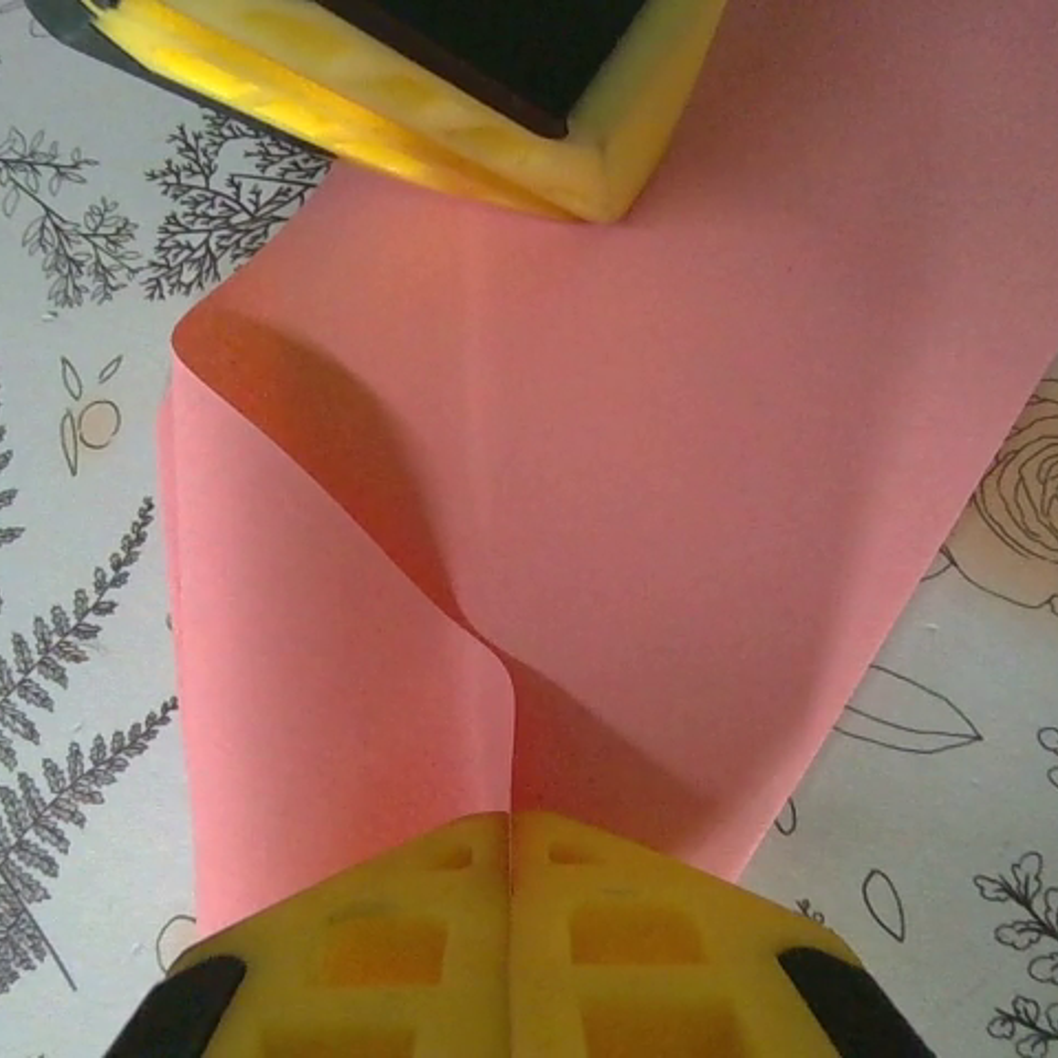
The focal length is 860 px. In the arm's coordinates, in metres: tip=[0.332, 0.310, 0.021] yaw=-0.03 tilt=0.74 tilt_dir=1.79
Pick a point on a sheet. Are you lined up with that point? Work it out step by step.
Sheet: pixel (735, 441)
Spot straight below the gripper: (519, 851)
Offset right in the image ≈ 0.028 m
Offset up in the image ≈ 0.046 m
Image right, in the arm's axes = (cos(yaw), sin(yaw)) = (cos(-0.03), sin(-0.03)) = (1.000, -0.030)
Image up, in the arm's axes = (-sin(yaw), cos(yaw)) = (0.030, 1.000)
Move = offset right · image right + offset up · image up = 0.028 · (1.000, -0.030) + 0.046 · (0.030, 1.000) = (0.029, 0.045) m
Goal = tip + move = (0.332, 0.310) + (0.029, 0.045) = (0.361, 0.355) m
Length of the move = √(0.029² + 0.045²) = 0.054 m
Lined up (within 0.02 m)? 0.054 ≥ 0.02, so no
